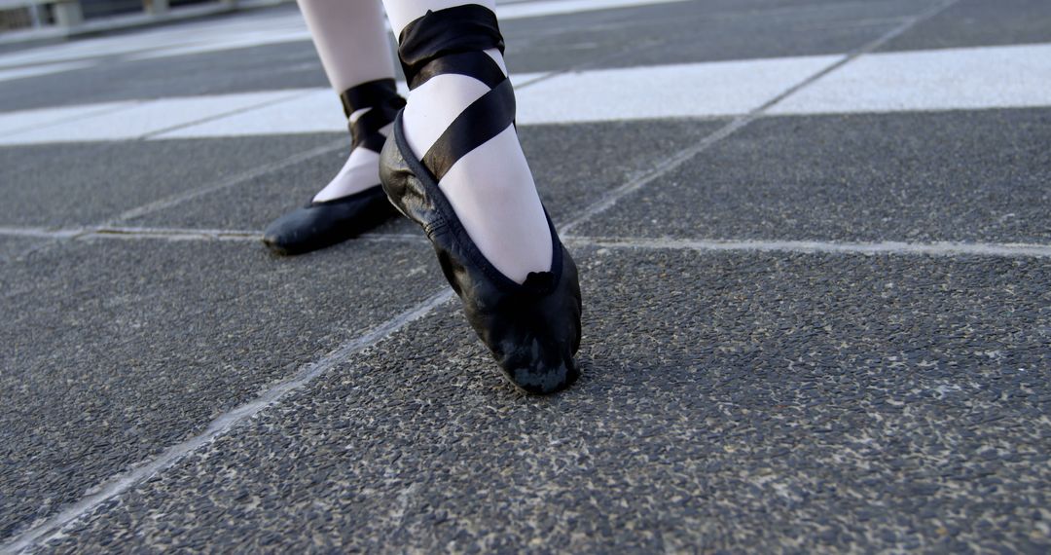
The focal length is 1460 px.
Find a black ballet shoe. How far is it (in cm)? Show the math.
Position in the image: (346, 207)
Endpoints: (301, 253), (393, 81)
Apparent span = sqrt((393 - 301)**2 + (253 - 81)**2) = 195 px
Actual span ~ 18.0 cm
Distance = focal length * actual span / apparent span = 1460 * 18.0 / 195 = 134.8 cm
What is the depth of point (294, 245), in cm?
130.9
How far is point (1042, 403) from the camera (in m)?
0.912
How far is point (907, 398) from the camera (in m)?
0.930
